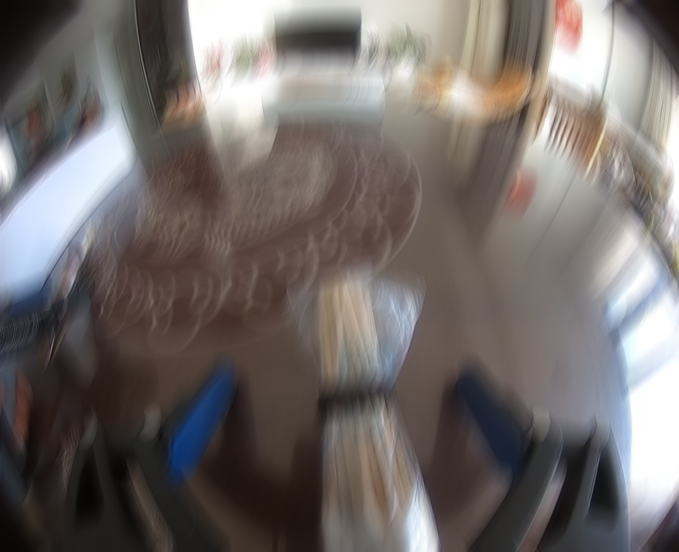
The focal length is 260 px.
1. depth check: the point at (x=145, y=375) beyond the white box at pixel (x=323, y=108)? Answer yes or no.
no
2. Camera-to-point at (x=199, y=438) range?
0.078 meters
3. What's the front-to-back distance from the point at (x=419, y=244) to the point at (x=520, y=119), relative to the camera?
1.424 meters
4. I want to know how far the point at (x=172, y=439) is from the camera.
0.061 meters
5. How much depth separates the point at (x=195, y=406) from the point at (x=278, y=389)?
0.055 meters
